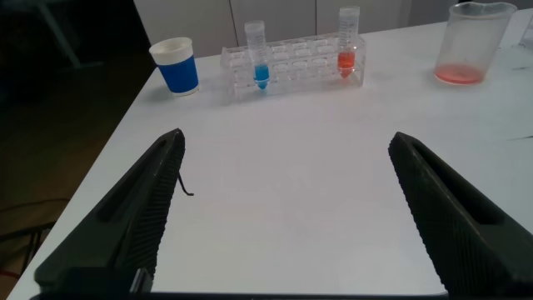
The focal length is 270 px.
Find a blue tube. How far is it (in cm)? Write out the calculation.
Pixel: (260, 57)
Endpoints: (253, 20), (266, 88)
Apparent size = sqrt((266 - 253)^2 + (88 - 20)^2) = 69 px
Real size ≈ 10.9 cm
Distance from the camera = focal length * real size / apparent size = 270 * 10.9 / 69 = 42.7 cm
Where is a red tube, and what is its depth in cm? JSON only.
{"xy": [348, 42], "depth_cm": 43.1}
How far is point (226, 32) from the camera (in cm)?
128.3
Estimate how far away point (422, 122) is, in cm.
37.1
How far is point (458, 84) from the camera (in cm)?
42.8
